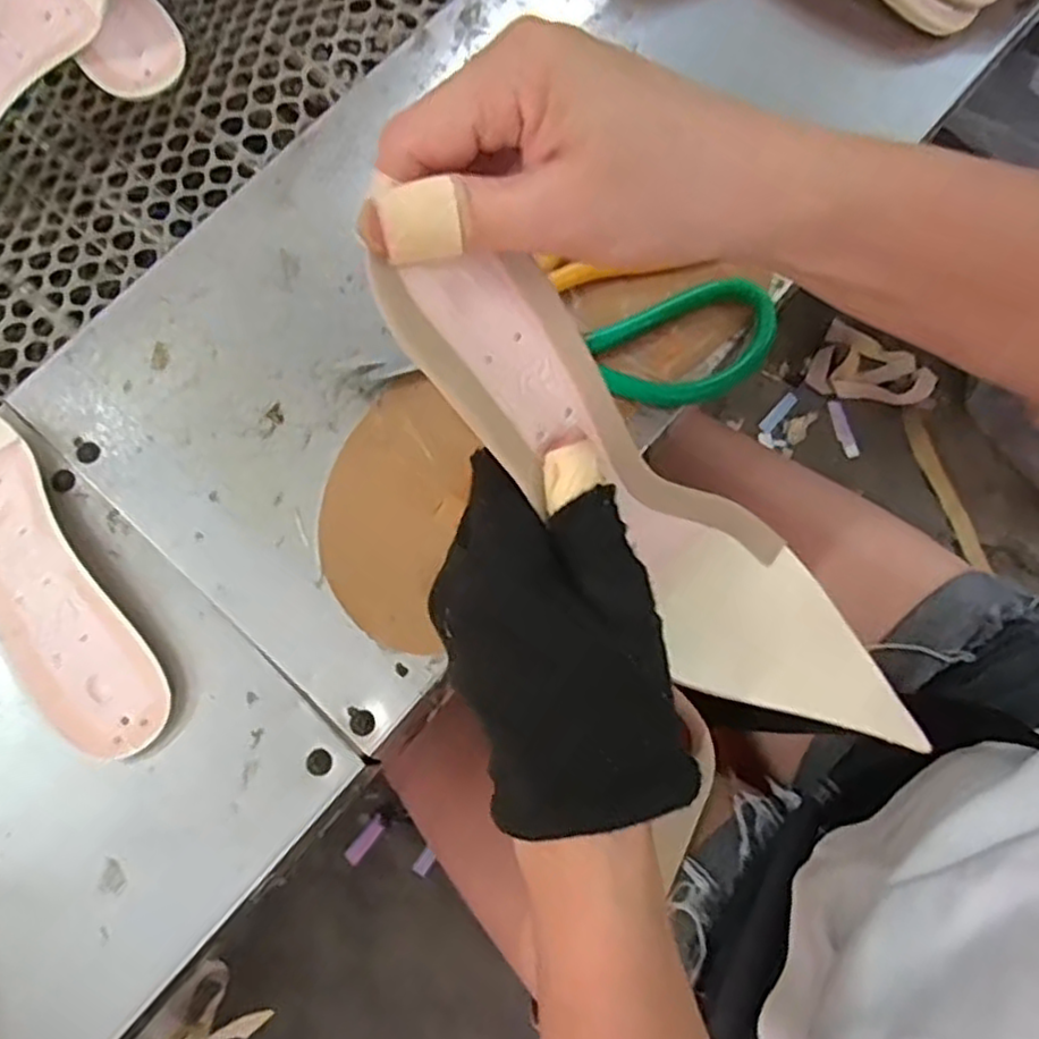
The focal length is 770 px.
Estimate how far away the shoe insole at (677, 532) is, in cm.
24.7
